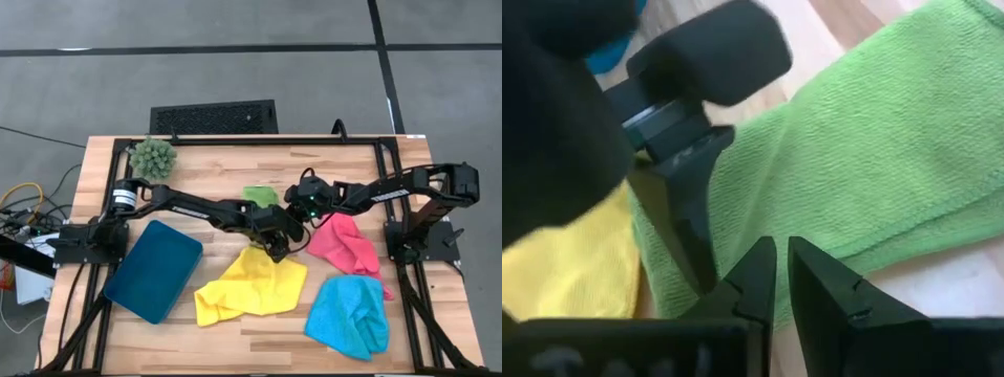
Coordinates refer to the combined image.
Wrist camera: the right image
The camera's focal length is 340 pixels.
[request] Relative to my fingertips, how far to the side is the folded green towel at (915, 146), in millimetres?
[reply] right: 61 mm
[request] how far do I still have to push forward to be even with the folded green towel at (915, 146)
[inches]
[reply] around 1.9 in
